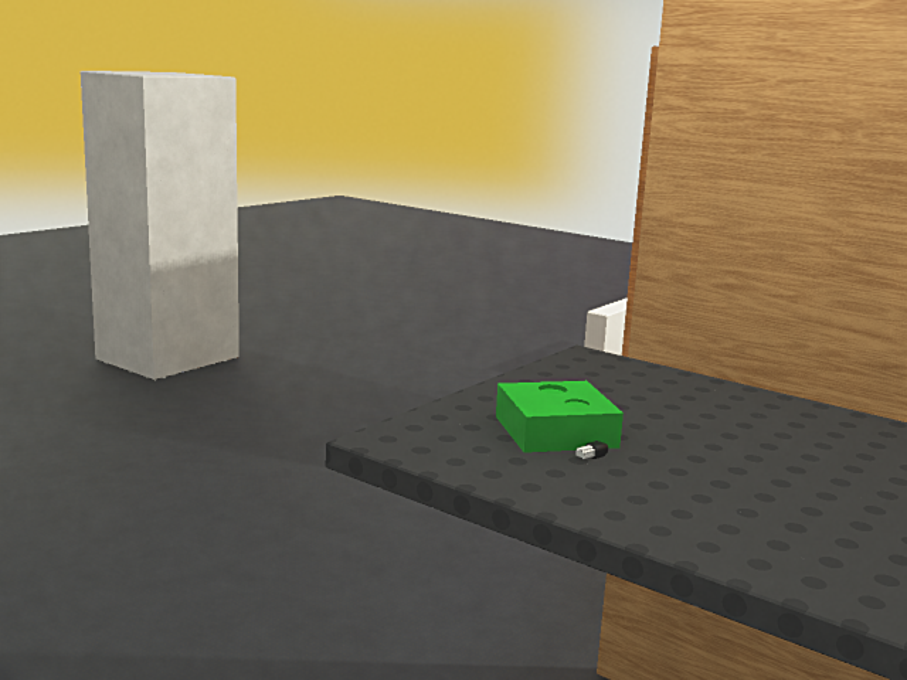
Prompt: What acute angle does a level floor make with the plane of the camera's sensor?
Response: 74°

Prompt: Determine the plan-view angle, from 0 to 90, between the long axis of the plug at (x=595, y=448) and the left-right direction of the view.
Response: 37°

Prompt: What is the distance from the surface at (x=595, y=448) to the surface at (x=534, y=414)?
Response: 7.0 cm

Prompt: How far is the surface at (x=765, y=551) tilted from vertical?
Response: 90°

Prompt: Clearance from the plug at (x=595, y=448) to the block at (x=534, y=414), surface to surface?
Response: 0.8 cm

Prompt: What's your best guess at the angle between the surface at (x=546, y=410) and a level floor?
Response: 2°

